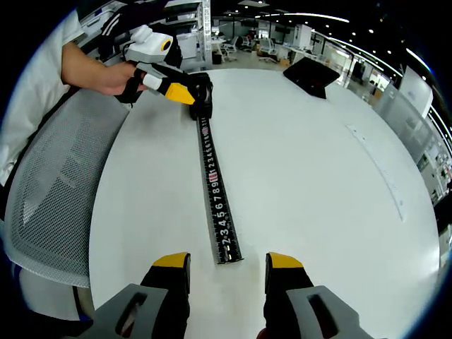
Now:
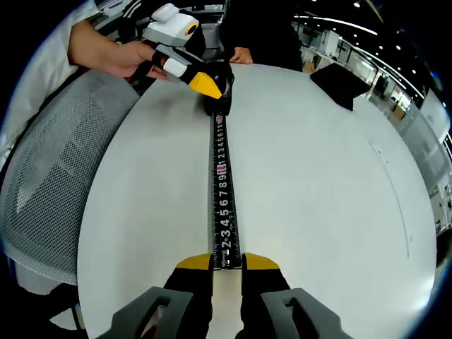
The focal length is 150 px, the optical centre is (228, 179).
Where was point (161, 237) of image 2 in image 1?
[167, 226]
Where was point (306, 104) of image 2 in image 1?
[281, 99]
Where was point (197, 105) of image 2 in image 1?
[183, 113]
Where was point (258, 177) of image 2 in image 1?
[243, 166]
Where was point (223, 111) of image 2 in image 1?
[206, 116]
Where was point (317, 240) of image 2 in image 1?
[304, 211]
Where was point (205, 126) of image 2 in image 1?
[193, 130]
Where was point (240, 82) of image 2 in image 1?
[219, 88]
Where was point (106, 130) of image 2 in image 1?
[102, 144]
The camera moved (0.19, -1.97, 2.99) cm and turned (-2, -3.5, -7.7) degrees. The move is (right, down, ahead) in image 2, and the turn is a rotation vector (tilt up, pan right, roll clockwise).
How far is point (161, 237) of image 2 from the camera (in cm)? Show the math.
Match in image 1: (167, 226)
Lens distortion: too large to triangulate
Estimated depth ≈ 13.5 cm
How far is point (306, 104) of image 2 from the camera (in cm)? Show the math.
Match in image 1: (281, 99)
Lens distortion: too large to triangulate
Estimated depth ≈ 28.3 cm
